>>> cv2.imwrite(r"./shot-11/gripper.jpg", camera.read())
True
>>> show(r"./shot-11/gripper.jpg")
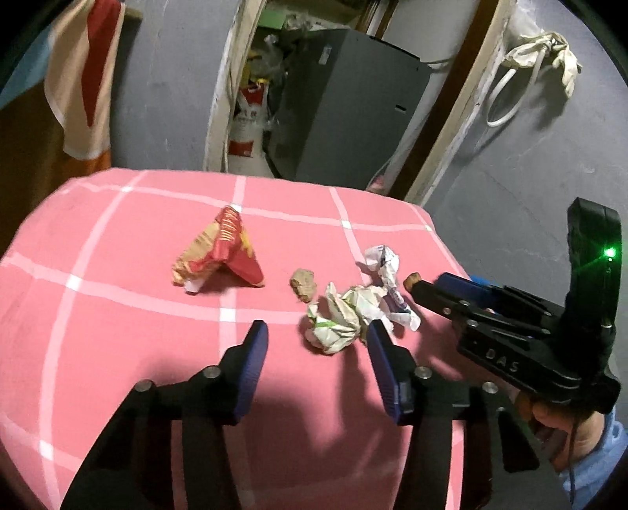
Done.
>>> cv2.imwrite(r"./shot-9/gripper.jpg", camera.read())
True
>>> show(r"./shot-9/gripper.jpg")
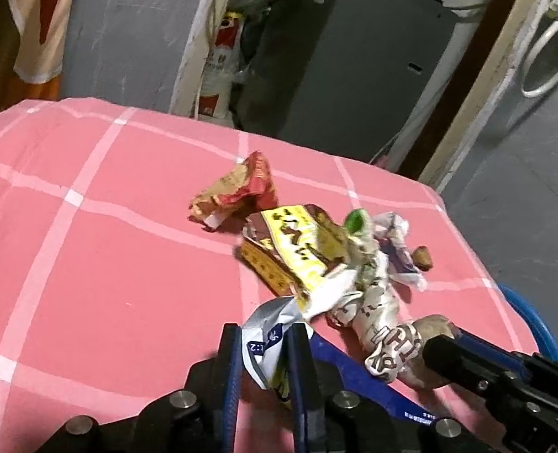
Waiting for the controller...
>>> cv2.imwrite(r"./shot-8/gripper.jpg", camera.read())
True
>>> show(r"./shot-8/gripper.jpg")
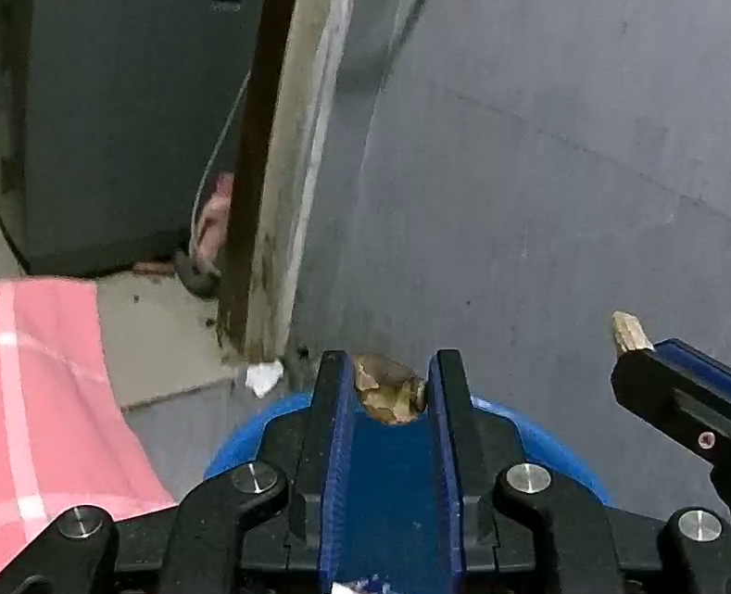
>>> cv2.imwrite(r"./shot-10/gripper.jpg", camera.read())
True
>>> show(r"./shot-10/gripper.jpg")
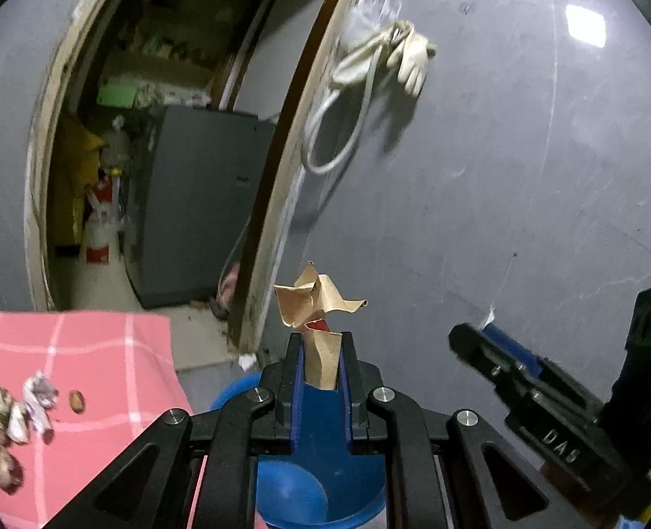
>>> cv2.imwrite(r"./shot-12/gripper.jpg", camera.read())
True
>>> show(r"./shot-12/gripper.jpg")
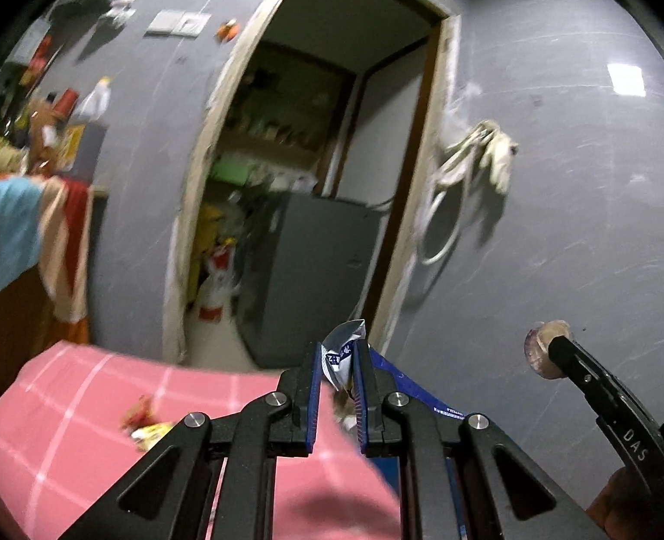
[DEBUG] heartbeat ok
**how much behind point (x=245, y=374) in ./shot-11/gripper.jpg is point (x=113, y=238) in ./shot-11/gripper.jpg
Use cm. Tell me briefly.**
Looks like 4.3 cm.

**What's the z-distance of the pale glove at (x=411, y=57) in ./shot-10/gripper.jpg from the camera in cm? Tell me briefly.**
Its depth is about 52.0 cm.

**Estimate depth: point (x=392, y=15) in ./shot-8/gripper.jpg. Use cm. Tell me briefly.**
I'd estimate 77.8 cm.

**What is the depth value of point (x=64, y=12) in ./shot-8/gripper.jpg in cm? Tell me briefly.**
I'd say 77.4 cm.

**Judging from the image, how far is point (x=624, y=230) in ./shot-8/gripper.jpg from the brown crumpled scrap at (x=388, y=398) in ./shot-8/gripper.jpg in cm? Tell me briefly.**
Looks like 56.3 cm.

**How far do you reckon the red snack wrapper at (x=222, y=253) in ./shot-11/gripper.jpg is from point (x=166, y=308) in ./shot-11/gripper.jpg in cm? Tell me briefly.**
Around 4.9 cm, point to point.

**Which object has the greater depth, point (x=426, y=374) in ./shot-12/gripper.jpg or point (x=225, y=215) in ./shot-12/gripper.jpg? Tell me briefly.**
Point (x=225, y=215) in ./shot-12/gripper.jpg.

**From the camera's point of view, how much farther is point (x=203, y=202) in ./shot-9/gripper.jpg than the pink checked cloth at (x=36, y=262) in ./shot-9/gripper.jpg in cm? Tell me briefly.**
7.3 cm behind.

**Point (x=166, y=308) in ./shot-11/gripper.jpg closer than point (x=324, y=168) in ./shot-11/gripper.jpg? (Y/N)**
Y

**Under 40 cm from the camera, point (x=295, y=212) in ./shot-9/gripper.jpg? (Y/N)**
Y

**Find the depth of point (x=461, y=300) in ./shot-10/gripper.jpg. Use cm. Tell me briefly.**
It's about 56.5 cm away.

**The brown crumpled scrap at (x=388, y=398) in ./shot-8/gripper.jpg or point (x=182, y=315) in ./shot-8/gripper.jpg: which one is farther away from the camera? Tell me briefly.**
Point (x=182, y=315) in ./shot-8/gripper.jpg, it's more distant.

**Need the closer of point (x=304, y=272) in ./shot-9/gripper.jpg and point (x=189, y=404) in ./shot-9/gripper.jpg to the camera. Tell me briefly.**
I'd say point (x=189, y=404) in ./shot-9/gripper.jpg.

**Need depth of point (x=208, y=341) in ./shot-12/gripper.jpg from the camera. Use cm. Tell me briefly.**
Somewhere near 130.5 cm.

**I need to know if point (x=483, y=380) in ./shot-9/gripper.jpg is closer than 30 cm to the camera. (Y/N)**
Y

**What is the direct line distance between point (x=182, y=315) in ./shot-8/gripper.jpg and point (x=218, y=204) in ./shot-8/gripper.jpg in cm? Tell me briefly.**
24.5 cm

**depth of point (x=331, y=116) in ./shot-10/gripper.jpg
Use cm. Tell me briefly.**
About 75.8 cm from the camera.

